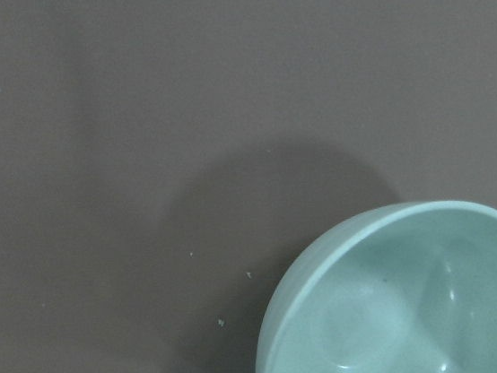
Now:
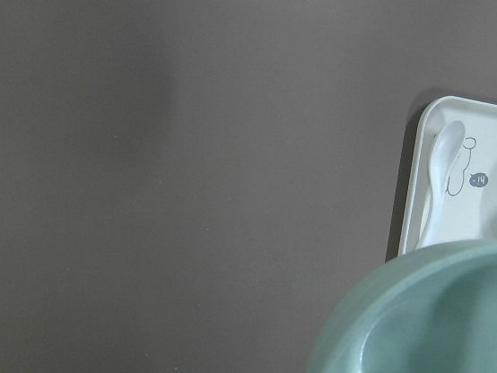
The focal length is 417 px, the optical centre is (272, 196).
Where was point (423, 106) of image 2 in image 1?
out of view
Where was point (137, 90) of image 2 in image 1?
out of view
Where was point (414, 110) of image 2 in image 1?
out of view
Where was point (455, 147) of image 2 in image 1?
out of view
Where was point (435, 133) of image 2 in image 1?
out of view
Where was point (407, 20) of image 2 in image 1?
out of view
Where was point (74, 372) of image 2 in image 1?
[62, 296]
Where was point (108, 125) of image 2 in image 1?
out of view
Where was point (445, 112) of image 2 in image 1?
out of view
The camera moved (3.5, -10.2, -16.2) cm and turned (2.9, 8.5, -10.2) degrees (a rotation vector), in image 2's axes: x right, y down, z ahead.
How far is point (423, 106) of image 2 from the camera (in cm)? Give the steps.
Match in image 1: out of view, so can't triangulate
Depth ≈ 40.5 cm
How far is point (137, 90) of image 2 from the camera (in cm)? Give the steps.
Match in image 1: out of view, so can't triangulate
Depth ≈ 29.6 cm
